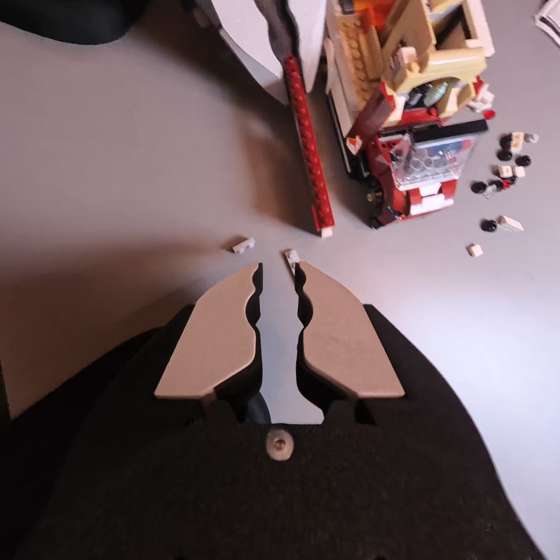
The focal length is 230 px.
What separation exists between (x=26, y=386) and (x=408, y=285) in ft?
0.892

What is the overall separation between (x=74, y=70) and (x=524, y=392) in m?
0.421

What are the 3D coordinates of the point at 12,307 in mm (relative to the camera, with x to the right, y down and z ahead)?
(-169, 18, 149)

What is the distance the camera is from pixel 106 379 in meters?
0.137

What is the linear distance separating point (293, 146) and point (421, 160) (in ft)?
0.295

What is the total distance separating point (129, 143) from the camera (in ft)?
0.539

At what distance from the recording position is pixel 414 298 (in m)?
0.188

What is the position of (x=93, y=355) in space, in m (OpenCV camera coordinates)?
(-0.122, 0.050, 0.154)

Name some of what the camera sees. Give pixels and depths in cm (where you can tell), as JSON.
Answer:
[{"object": "light grey plate", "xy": [291, 257]}, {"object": "table", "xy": [121, 151], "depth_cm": 16.3}]

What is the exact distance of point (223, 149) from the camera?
0.568ft

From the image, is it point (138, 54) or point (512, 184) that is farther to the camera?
point (512, 184)

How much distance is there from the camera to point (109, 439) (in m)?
0.054

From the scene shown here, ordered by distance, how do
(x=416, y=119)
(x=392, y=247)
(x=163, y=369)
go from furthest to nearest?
(x=392, y=247), (x=416, y=119), (x=163, y=369)

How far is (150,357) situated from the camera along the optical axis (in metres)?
0.073

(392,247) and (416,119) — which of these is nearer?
(416,119)

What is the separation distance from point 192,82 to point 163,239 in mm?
118

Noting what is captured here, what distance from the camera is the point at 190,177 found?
6.65 inches

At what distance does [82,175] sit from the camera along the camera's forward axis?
0.159 meters
